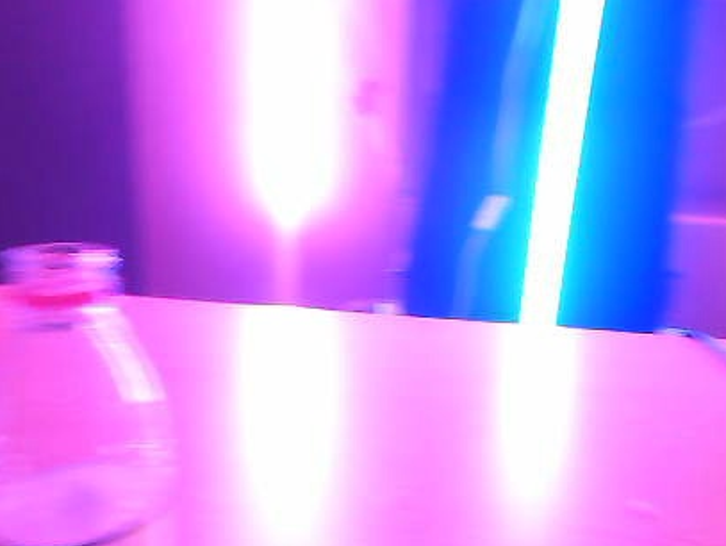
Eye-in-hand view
Estimate, in the real 3D scene, the distance from the surface at 241,293 to the surface at 84,382. I need it in centimetres. Number only.
135
Is distance camera to the surface at 627,323 smaller than 200 cm? Yes or no?
Yes
Which is farther away in this picture, the surface at 4,407 or the surface at 332,445?
surface at 332,445
Roughly how far is the surface at 627,323 from the surface at 59,132 in the actual scene in centimetres? Number only.
157
Estimate depth: the surface at 84,382. I need it in centimetres. Number only.
31
How far is it from the surface at 332,445 over to the surface at 4,407 in centimetres? Number only.
36
How far from the camera would you say the surface at 241,293 is in centimetres? Number only.
165
